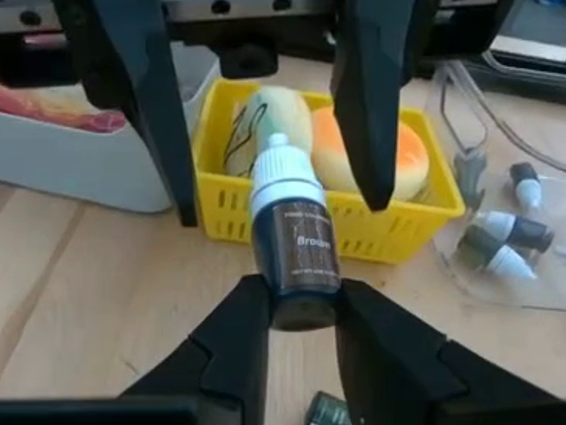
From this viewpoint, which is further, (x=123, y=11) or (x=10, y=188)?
(x=10, y=188)

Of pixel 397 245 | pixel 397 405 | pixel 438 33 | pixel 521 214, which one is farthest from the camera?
pixel 521 214

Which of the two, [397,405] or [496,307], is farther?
[496,307]

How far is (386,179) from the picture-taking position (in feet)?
0.405

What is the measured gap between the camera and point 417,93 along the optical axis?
1.682 ft

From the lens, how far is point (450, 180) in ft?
0.981

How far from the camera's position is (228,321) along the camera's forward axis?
80 mm

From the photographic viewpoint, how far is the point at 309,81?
0.491 m

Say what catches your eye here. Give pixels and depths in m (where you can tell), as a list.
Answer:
- orange fruit (400, 149)
- small bottle (290, 231): 0.103 m
- yellow basket (217, 146): 0.329 m

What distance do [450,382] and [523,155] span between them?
1.452ft

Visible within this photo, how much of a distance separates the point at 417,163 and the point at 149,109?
214 millimetres

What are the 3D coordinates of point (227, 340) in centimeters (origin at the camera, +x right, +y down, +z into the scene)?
(-0.8, 1.9, 7.4)

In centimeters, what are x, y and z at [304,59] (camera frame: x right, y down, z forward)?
(2.2, -16.1, 52.9)

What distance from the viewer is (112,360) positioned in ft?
0.768

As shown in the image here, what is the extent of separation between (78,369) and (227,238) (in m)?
0.115

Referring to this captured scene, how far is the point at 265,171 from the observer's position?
0.378ft

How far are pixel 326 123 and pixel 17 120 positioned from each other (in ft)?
0.587

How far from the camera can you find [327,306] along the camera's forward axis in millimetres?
97
